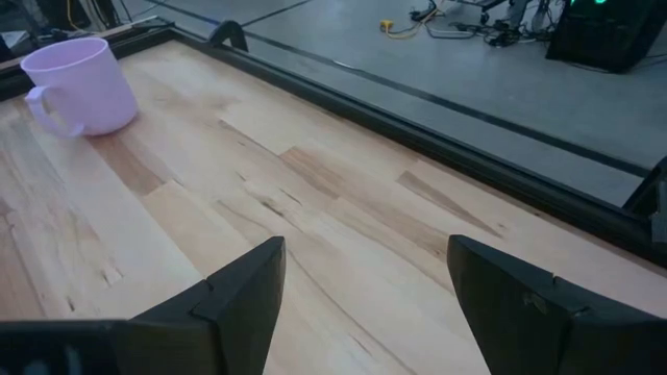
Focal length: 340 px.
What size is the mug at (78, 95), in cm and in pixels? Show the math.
Physical span ≈ 11.3 cm
Edges: (55, 44), (96, 134)
Span in the image = √((96 − 55)² + (134 − 44)²) = 99 px
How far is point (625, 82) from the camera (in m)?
1.979
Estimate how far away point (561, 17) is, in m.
2.133
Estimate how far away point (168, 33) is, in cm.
62.8
